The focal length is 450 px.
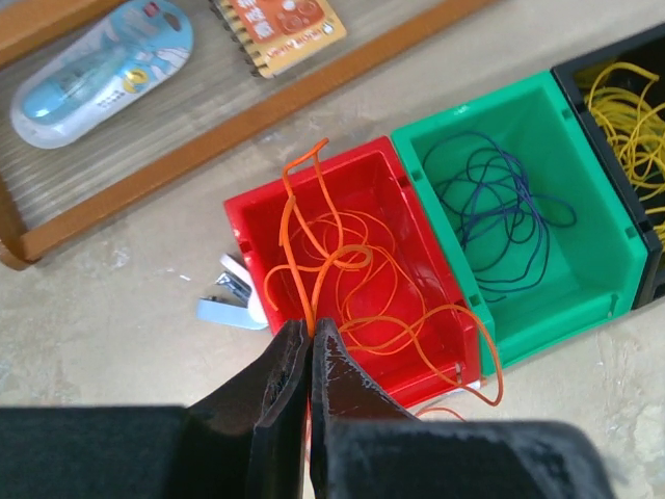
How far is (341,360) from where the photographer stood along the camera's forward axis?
4.07 inches

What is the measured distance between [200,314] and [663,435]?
0.371 metres

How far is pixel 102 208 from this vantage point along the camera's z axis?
13.95 inches

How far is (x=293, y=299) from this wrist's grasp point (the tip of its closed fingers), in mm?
194

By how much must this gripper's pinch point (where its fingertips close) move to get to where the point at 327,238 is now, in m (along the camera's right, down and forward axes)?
(0.003, -0.035, 0.213)

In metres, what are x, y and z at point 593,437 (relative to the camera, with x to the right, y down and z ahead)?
(0.203, 0.146, 0.341)

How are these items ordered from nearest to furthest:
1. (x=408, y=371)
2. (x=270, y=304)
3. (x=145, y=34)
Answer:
(x=270, y=304) → (x=408, y=371) → (x=145, y=34)

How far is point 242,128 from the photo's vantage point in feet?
1.192

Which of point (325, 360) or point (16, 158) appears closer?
point (325, 360)

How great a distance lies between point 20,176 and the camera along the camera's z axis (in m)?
0.382

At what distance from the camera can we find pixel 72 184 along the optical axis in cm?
38.0

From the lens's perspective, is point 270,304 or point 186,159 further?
point 186,159

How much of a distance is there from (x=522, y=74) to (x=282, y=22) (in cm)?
21.2

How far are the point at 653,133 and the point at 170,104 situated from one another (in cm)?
40.4

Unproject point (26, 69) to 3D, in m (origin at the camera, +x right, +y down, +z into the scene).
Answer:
(-0.264, -0.155, 0.384)

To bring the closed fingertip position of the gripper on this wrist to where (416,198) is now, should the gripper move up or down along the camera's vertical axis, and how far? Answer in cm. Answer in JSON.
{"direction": "up", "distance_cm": 6.0}

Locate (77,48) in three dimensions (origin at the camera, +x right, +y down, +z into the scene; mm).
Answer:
(-216, -170, 378)

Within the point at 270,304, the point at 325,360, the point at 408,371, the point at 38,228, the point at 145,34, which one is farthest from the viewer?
the point at 145,34

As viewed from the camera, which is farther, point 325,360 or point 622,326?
point 622,326

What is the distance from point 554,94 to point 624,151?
100 mm

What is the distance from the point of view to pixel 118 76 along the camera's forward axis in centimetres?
37.4

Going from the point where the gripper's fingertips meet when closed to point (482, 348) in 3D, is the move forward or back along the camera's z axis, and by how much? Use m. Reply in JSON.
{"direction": "forward", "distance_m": 0.149}

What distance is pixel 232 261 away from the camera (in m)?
0.343

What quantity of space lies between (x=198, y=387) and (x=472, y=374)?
0.689 ft

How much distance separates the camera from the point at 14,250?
0.343 metres

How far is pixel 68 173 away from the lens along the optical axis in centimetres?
38.1

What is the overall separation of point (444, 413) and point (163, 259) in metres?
0.258
